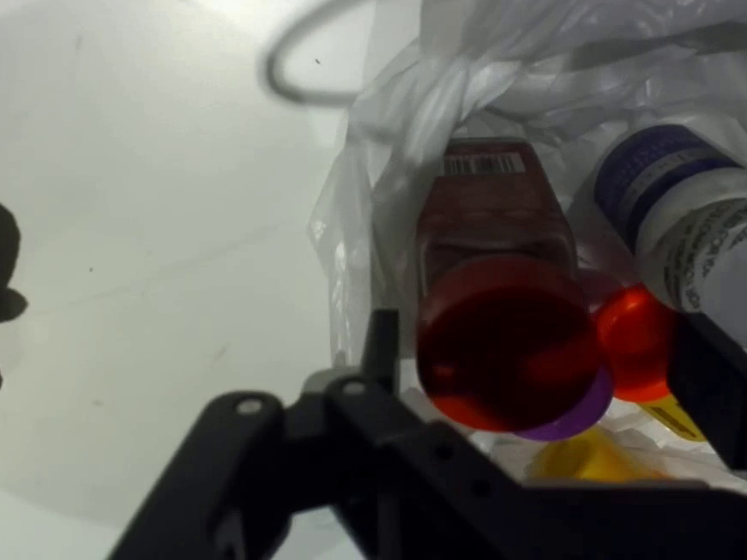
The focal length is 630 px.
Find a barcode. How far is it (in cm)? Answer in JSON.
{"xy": [504, 162], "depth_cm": 20.2}
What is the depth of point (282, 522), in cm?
11.6
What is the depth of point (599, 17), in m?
0.188
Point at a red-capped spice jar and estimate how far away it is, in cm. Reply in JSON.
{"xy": [508, 355], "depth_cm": 14.8}
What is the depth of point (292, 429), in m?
0.115
